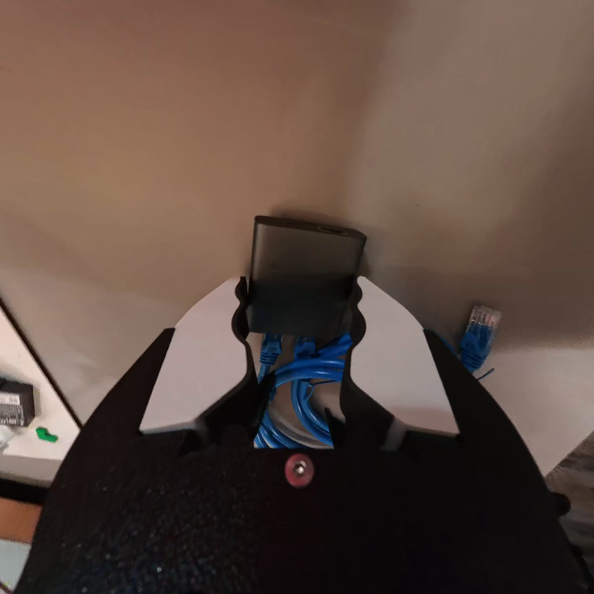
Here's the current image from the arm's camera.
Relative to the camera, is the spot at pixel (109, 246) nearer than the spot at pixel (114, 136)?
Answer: No.
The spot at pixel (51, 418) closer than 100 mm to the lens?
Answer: No.
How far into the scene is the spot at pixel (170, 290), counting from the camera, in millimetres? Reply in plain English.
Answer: Looks like 160 mm.
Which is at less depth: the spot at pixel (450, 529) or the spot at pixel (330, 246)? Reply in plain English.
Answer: Going with the spot at pixel (450, 529).
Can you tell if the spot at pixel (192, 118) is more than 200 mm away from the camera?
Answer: No.
